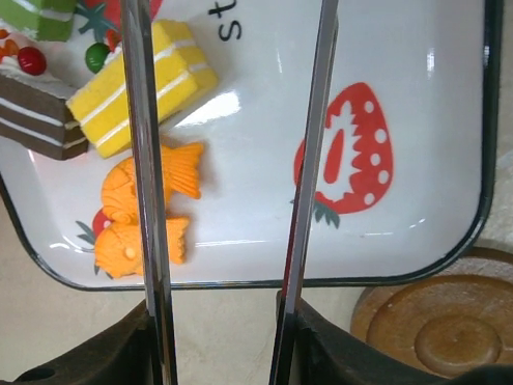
Sliding the tray at 404,189 over to the brown round coaster at 479,313 would move it in the image in this vertical direction: down.
Horizontal side of the fingertips where the brown round coaster at 479,313 appears: right
Horizontally, the tray at 404,189 falls on this side of the gripper in the photo: right
